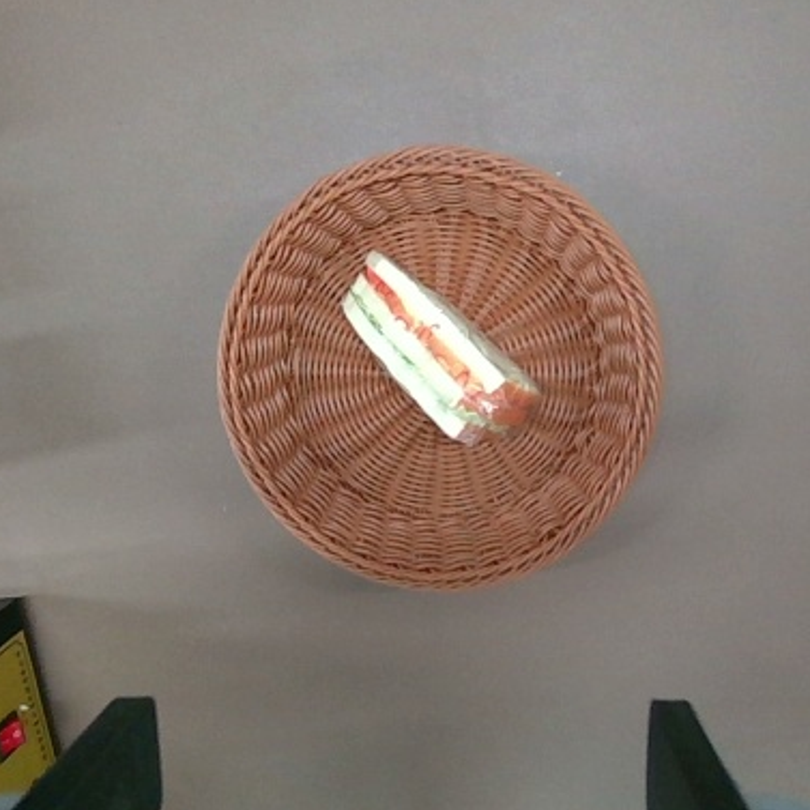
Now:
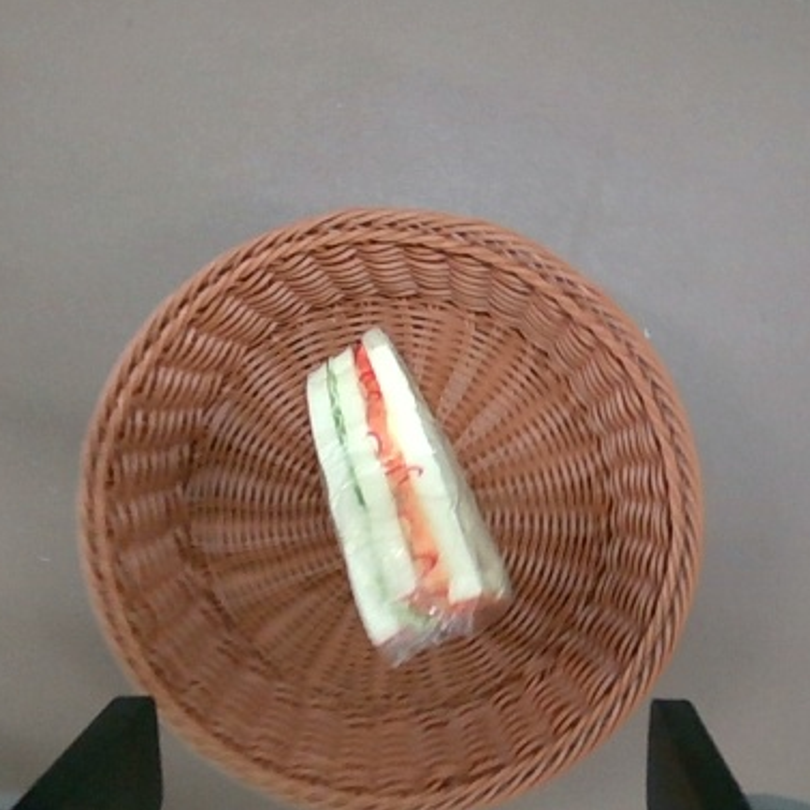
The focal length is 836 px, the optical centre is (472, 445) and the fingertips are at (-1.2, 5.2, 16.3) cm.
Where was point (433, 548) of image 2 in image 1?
[464, 366]
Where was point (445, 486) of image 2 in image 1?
[458, 328]
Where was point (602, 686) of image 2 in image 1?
[626, 426]
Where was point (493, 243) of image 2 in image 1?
[421, 159]
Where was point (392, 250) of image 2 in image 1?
[358, 194]
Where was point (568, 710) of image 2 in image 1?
[611, 451]
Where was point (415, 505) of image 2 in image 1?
[443, 347]
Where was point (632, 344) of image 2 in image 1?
[544, 183]
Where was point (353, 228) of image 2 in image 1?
[327, 191]
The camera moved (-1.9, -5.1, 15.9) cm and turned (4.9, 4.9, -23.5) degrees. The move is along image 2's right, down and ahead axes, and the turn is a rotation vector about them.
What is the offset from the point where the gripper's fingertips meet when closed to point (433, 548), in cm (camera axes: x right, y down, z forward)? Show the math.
Match in image 1: (464, 366)
Lens distortion: small
Without the rotation = (464, 366) rotated by (-4.9, -4.9, 23.5) degrees = (412, 425)
Shift in y = 425 - 548 = -123 px
Pixels from centre = 425 - 445 = -20 px
Depth = (focal length · move down - pixels from centre · move ahead) / shift = (836 · (-5.1) - (-20) · 15.9) / (-123) = (-4263.6 - (-318)) / (-123) = -3945.6 / (-123) = 32.1 cm
Right of the camera = (x - centre x) · depth / focal length = (433 - 472) · 32.1 / 836 = -1.5 cm
Down from the camera = (y - centre y) · depth / focal length = (548 - 445) · 32.1 / 836 = 4.0 cm
Offset = (right, down, depth) - fingertips = (-1.5, 4.0, 32.1) - (-1.2, 5.2, 16.3) = (-0.3, -1.2, 15.8) cm
Would the fingertips close on that exact spot? no
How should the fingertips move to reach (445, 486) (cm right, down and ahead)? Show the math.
Match in image 1: (458, 328)
Lens distortion: small
Without the rotation = (458, 328) rotated by (-4.9, -4.9, 23.5) degrees = (422, 388)
Shift in y = 388 - 486 = -98 px
Pixels from centre = 388 - 445 = -57 px
Depth = (focal length · move down - pixels from centre · move ahead) / shift = (836 · (-5.1) - (-57) · 15.9) / (-98) = (-4263.6 - (-906.3)) / (-98) = -3357.3 / (-98) = 34.3 cm
Right of the camera = (x - centre x) · depth / focal length = (445 - 472) · 34.3 / 836 = -1.1 cm
Down from the camera = (y - centre y) · depth / focal length = (486 - 445) · 34.3 / 836 = 1.7 cm
Offset = (right, down, depth) - fingertips = (-1.1, 1.7, 34.3) - (-1.2, 5.2, 16.3) = (0.1, -3.5, 18.0) cm
Would the fingertips close on that exact spot? no
